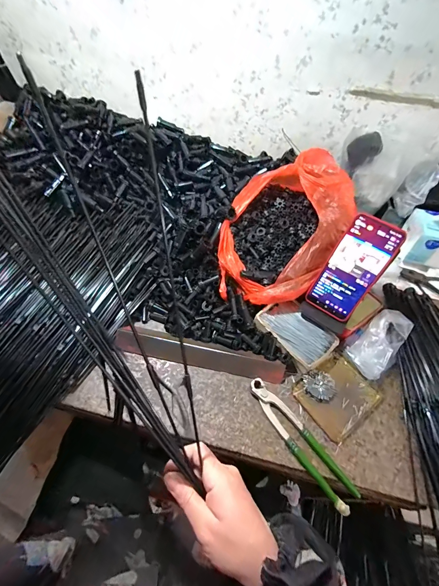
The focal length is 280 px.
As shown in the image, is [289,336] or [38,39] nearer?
[289,336]

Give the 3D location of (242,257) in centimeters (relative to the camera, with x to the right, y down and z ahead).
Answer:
(4.4, -6.6, 51.8)

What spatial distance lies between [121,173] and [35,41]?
319mm

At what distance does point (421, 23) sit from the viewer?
47.3cm

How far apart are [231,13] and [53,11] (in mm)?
373

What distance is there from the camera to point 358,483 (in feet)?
1.28

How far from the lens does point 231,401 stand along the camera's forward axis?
1.449 feet

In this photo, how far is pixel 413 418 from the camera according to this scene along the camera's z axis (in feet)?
1.43

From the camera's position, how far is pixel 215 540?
0.739ft

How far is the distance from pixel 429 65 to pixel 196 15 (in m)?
0.44

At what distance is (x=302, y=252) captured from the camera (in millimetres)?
461

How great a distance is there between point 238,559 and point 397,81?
2.552ft

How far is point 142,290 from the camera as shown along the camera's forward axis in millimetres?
514

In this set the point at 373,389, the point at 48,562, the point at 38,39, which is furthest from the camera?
the point at 38,39

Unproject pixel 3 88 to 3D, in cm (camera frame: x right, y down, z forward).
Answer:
(-53.4, -50.4, 68.3)

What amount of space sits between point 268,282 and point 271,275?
0.01 m

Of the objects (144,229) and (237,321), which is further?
(144,229)

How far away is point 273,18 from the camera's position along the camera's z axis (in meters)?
0.51

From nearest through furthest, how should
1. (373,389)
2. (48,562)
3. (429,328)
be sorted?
(48,562) < (373,389) < (429,328)

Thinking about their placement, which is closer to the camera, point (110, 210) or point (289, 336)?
point (289, 336)

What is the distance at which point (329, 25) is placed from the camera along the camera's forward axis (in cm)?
49.6

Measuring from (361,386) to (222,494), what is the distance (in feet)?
1.08

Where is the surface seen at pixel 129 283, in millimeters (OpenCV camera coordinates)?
(-167, -18, 515)
